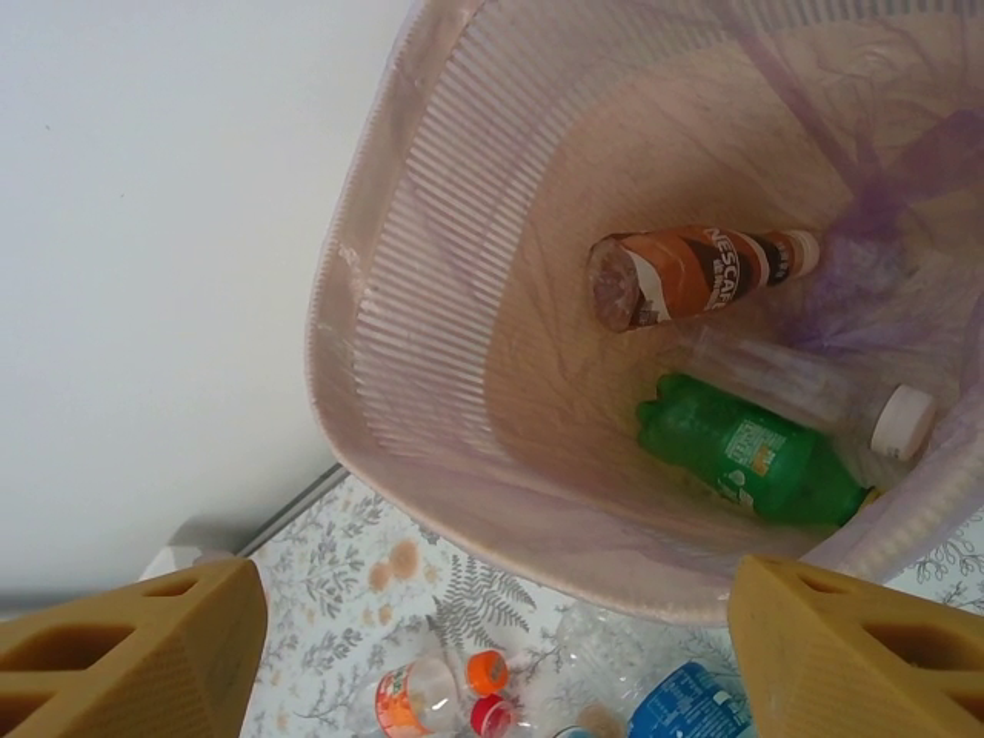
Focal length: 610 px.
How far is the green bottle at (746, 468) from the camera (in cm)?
38.3
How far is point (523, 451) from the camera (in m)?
0.316
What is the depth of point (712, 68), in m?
0.300
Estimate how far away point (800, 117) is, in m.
0.313
